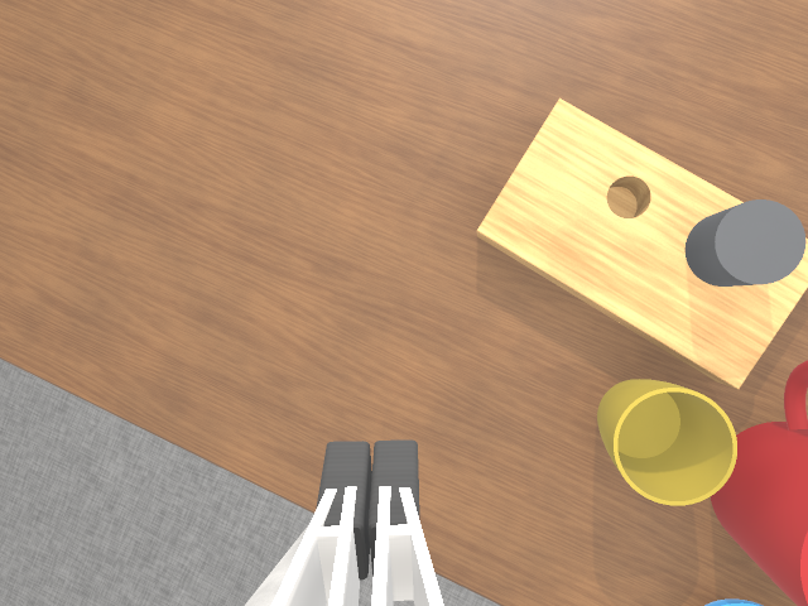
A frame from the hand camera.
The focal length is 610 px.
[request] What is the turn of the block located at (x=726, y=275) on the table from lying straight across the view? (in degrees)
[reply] 32
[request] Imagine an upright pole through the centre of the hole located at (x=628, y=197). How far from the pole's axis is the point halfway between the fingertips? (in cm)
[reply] 13.6
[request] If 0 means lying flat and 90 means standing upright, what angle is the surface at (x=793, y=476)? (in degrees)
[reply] 89
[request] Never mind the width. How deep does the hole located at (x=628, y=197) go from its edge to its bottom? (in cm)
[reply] 3.1
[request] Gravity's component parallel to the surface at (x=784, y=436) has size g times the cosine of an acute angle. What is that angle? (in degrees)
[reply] 2
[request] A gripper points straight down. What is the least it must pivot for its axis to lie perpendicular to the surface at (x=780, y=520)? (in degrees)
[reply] 89
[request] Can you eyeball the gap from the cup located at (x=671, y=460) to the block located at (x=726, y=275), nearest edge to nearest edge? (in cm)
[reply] 1.6
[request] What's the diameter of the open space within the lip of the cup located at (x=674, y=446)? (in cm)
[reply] 5.3
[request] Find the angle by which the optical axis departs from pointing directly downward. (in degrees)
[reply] 8
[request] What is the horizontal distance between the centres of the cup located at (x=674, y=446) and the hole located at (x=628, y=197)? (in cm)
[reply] 12.8
